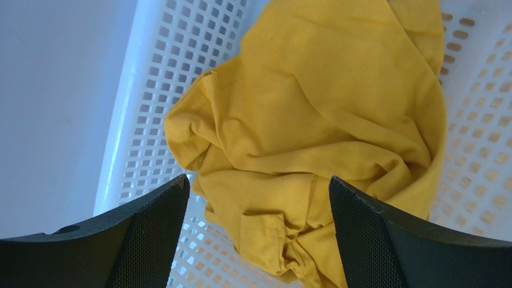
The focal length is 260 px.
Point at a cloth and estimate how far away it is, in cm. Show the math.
Position in the image: (319, 107)
Opposite edges: (168, 144), (443, 144)
Apparent size = 443 − 168 = 275 px
Real size ≈ 22.5 cm
Distance from the camera = focal length × real size / apparent size = 260 × 22.5 / 275 = 21.3 cm
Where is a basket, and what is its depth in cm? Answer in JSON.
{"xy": [187, 31], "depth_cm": 20.7}
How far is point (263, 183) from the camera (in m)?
0.225
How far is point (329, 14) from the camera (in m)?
0.208
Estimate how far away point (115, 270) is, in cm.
7.2
